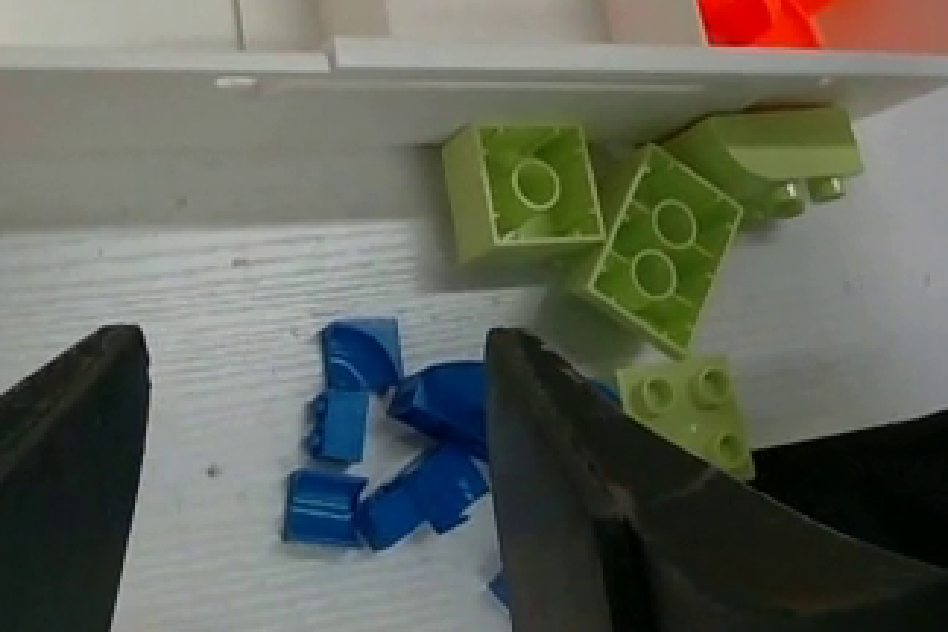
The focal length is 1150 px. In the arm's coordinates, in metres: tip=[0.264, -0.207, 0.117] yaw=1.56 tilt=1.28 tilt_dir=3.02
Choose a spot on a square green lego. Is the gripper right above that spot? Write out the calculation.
Square green lego: pixel (522, 182)
Spot straight below the gripper: (169, 480)
Error right in the picture ≈ 0.081 m
Error up in the picture ≈ 0.076 m
Picture right, in the arm's axes = (cos(yaw), sin(yaw)) = (cos(1.56), sin(1.56)) = (0.011, 1.000)
Picture up, in the arm's axes = (-sin(yaw), cos(yaw)) = (-1.000, 0.011)
Move = error right × picture right + error up × picture up = 0.081 × (0.011, 1.000) + 0.076 × (-1.000, 0.011) = (-0.075, 0.082) m
New position = tip + move = (0.264, -0.207) + (-0.075, 0.082) = (0.189, -0.125) m
Distance to move = √((-0.075)² + 0.082²) = 0.111 m
Lined up (within 0.02 m)? 0.111 ≥ 0.02, so no
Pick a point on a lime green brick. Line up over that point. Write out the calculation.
Lime green brick: pixel (782, 159)
Spot straight below the gripper: (169, 480)
Error right in the picture ≈ 0.150 m
Error up in the picture ≈ 0.086 m
Picture right, in the arm's axes = (cos(yaw), sin(yaw)) = (cos(1.56), sin(1.56)) = (0.011, 1.000)
Picture up, in the arm's axes = (-sin(yaw), cos(yaw)) = (-1.000, 0.011)
Move = error right × picture right + error up × picture up = 0.150 × (0.011, 1.000) + 0.086 × (-1.000, 0.011) = (-0.084, 0.151) m
New position = tip + move = (0.264, -0.207) + (-0.084, 0.151) = (0.180, -0.056) m
Distance to move = √((-0.084)² + 0.151²) = 0.173 m
Lined up before moving (within 0.02 m)? 0.173 ≥ 0.02, so no
